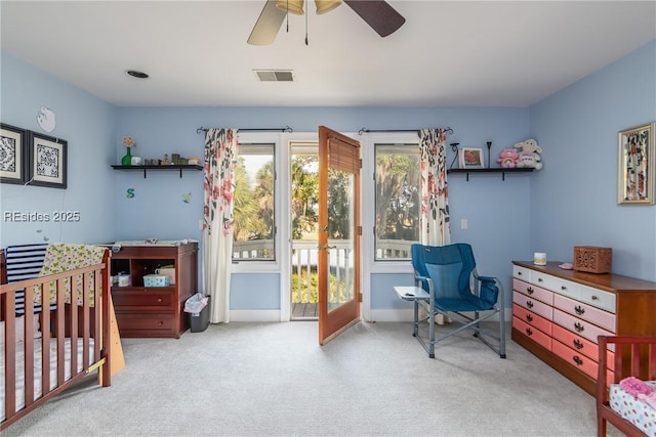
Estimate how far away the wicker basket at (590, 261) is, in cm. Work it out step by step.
Edge pixels: (572, 260), (612, 260)
True span ≈ 31.9 cm
Span in pixels = 612 - 572 = 40 px
Focal length ≈ 310 px
Distance from the camera = focal length * true span / span in pixels = 310 * 31.9 / 40 = 247.2 cm
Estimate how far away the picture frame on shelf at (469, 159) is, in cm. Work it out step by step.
Edge pixels: (458, 156), (483, 156)
True span ≈ 29.2 cm
Span in pixels = 483 - 458 = 25 px
Distance from the camera = focal length * true span / span in pixels = 310 * 29.2 / 25 = 362.1 cm
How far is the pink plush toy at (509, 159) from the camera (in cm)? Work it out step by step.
Edge pixels: (497, 159), (519, 159)
True span ≈ 24.5 cm
Span in pixels = 519 - 497 = 22 px
Distance from the camera = focal length * true span / span in pixels = 310 * 24.5 / 22 = 345.2 cm
